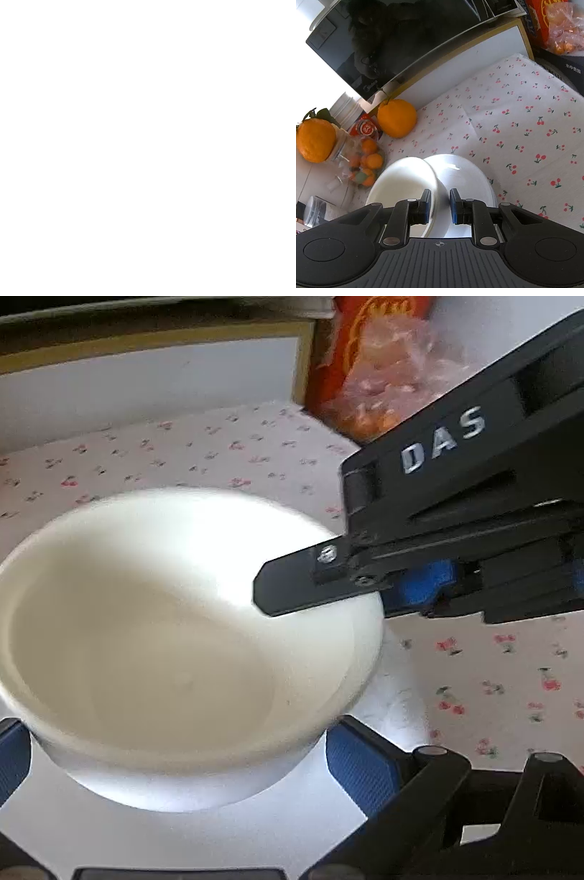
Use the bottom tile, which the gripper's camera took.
Prompt: Judging by depth only, is the spot at pixel <581, 552> nearer to the viewer than the white bowl at <175, 629>?
a: No
b: Yes
Response: b

Prompt: Estimate the real-world distance between the spot at pixel <447, 498> and the white bowl at <175, 629>.
a: 4.4 in
b: 2.1 in
Response: a

Prompt: Which is farther out, the spot at pixel <157, 335> or the spot at pixel <460, 412>?
a: the spot at pixel <460, 412>
b: the spot at pixel <157, 335>
Response: b

Prompt: How far off is the spot at pixel <170, 775> from whoever took this picture?
a: 2.1 in
b: 4.1 in
Response: b

Prompt: Quick one: depth of the spot at pixel <506, 449>?
a: 1.6 in
b: 3.3 in
Response: b

Prompt: How much more depth does the spot at pixel <259, 404> have than the spot at pixel <447, 498>?
a: 16.3 in
b: 24.2 in
c: 36.1 in
Response: a

